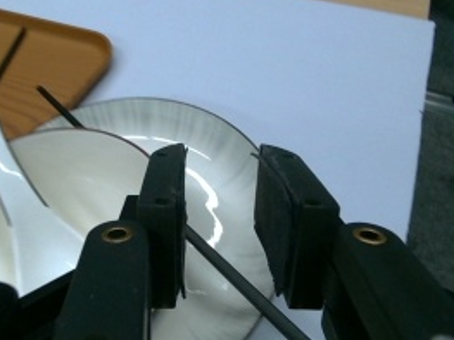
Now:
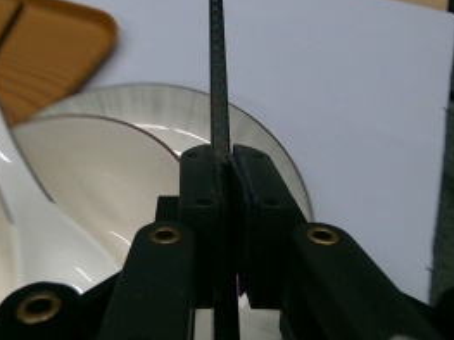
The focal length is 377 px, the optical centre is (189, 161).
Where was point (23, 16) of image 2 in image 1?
[25, 40]
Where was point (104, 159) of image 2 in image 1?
[93, 167]
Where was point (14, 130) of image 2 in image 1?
[12, 143]
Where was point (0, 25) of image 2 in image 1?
[5, 48]
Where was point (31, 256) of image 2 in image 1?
[28, 255]
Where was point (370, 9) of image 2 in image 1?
[351, 20]
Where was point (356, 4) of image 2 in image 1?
[338, 15]
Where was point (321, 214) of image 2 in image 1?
hidden
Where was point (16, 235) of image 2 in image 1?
[14, 236]
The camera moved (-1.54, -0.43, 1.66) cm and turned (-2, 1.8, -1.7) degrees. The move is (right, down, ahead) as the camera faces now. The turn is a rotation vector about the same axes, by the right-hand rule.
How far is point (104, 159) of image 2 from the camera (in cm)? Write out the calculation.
In image 1: (93, 167)
Lens distortion: small
With the camera's turn undone = (93, 167) rotated by (2, -1.8, 1.7) degrees = (80, 151)
Disparity in x = 80 − 104 = -24 px
Pixels from centre = 80 − 189 = -109 px
Depth = (focal length × move right − pixels from centre × move ahead) ÷ disparity = (377 × (-1.54) − (-109) × 1.66) ÷ (-24) = (-580.58 − (-180.94)) ÷ (-24) = -399.64 ÷ (-24) = 16.7 cm
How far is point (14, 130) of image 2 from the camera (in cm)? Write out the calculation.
In image 1: (12, 143)
Lens distortion: small
With the camera's turn undone = (12, 143) rotated by (2, -1.8, 1.7) degrees = (-2, 124)
Disparity in x = -2 − 14 = -16 px
Pixels from centre = -2 − 189 = -191 px
Depth = (focal length × move right − pixels from centre × move ahead) ÷ disparity = (377 × (-1.54) − (-191) × 1.66) ÷ (-16) = (-580.58 − (-317.06)) ÷ (-16) = -263.52 ÷ (-16) = 16.5 cm
